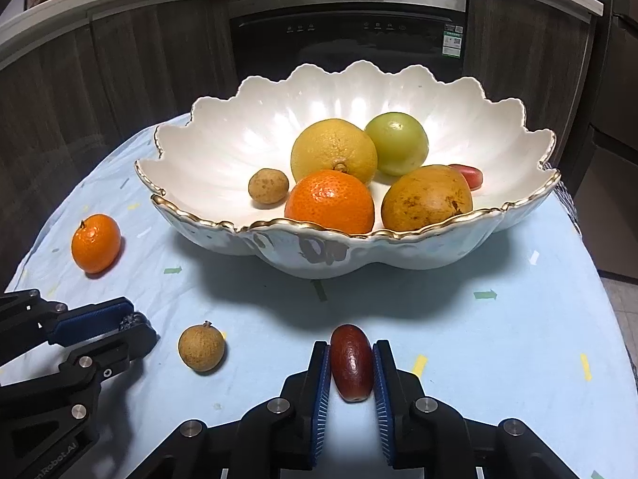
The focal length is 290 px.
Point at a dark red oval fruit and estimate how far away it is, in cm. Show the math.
Position in the image: (350, 348)
Opposite edges: (347, 324), (356, 401)
Size in pixels = √((356 − 347)² + (401 − 324)²) = 78 px
Actual size ≈ 3.3 cm
Depth = focal length × actual size / size in pixels = 290 × 3.3 / 78 = 12.3 cm
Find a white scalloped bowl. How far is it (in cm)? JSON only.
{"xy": [198, 177], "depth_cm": 18.3}
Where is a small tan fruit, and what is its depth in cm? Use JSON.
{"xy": [200, 344], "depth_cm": 11.4}
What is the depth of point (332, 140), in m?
0.15
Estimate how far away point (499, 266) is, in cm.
15.7
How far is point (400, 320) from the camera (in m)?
0.14
